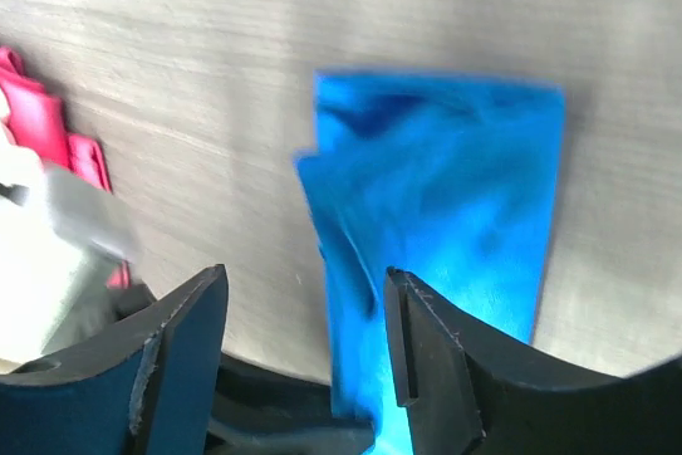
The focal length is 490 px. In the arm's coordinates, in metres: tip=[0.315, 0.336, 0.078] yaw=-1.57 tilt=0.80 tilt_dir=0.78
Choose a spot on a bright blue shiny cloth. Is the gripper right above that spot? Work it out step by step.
Bright blue shiny cloth: pixel (428, 180)
Going straight down, the gripper lands at: (374, 241)
Offset right in the image ≈ 0.018 m
Offset up in the image ≈ 0.025 m
Image right, in the arm's axes = (cos(yaw), sin(yaw)) = (cos(-1.57), sin(-1.57)) = (0.001, -1.000)
Image up, in the arm's axes = (-sin(yaw), cos(yaw)) = (1.000, 0.001)
Move = offset right × image right + offset up × image up = 0.018 × (0.001, -1.000) + 0.025 × (1.000, 0.001) = (0.025, -0.018) m
Goal = tip + move = (0.315, 0.336) + (0.025, -0.018) = (0.340, 0.318) m
Length of the move = √(0.025² + (-0.018)²) = 0.031 m
Lined up (within 0.02 m)? 0.031 ≥ 0.02, so no
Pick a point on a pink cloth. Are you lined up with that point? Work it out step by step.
Pink cloth: pixel (34, 123)
Going straight down, the gripper lands at: (374, 241)
Offset right in the image ≈ -0.232 m
Offset up in the image ≈ 0.023 m
Image right, in the arm's axes = (cos(yaw), sin(yaw)) = (cos(-1.57), sin(-1.57)) = (0.001, -1.000)
Image up, in the arm's axes = (-sin(yaw), cos(yaw)) = (1.000, 0.001)
Move = offset right × image right + offset up × image up = -0.232 × (0.001, -1.000) + 0.023 × (1.000, 0.001) = (0.023, 0.232) m
Goal = tip + move = (0.315, 0.336) + (0.023, 0.232) = (0.338, 0.568) m
Length of the move = √(0.023² + 0.232²) = 0.233 m
Lined up (within 0.02 m)? 0.233 ≥ 0.02, so no
